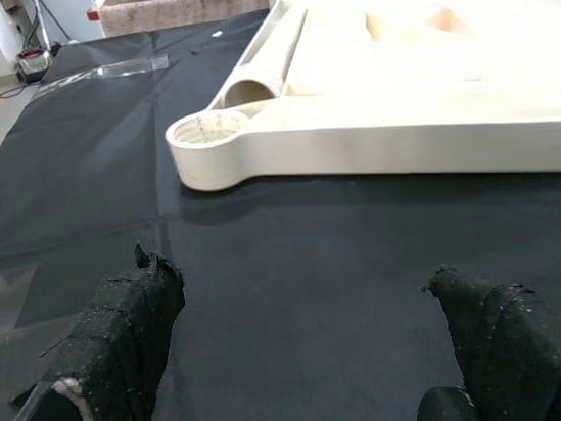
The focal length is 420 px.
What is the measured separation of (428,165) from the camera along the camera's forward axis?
26.7cm

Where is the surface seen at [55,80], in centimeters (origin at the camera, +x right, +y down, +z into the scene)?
(-28.5, -16.5, 53.3)

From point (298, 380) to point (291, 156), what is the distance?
6.11 inches

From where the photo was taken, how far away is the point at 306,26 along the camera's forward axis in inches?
20.47

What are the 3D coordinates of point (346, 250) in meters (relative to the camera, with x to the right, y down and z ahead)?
(0.035, 0.021, 0.220)

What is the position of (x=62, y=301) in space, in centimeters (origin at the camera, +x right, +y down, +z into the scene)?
(-11.3, 4.8, 21.6)

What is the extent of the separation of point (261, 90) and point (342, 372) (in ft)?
0.782

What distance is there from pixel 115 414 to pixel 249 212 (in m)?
0.194

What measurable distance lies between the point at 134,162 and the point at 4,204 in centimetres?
9.6

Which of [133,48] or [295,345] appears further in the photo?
[133,48]

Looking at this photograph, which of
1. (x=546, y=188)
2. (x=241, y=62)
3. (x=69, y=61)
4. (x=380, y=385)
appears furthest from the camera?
(x=69, y=61)

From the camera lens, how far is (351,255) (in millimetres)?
217

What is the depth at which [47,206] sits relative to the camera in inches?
11.52

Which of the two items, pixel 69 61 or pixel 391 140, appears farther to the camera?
pixel 69 61

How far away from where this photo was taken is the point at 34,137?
15.51 inches

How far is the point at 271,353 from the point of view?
175 millimetres

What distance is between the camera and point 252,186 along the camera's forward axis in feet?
0.926

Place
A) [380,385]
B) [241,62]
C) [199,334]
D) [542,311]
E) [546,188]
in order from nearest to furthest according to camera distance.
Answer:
[542,311] → [380,385] → [199,334] → [546,188] → [241,62]

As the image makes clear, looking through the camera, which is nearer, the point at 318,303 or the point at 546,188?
the point at 318,303

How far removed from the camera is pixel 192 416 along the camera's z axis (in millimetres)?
157

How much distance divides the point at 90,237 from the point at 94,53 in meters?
0.466

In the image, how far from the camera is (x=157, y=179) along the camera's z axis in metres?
0.305

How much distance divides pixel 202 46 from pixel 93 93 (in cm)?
18.0
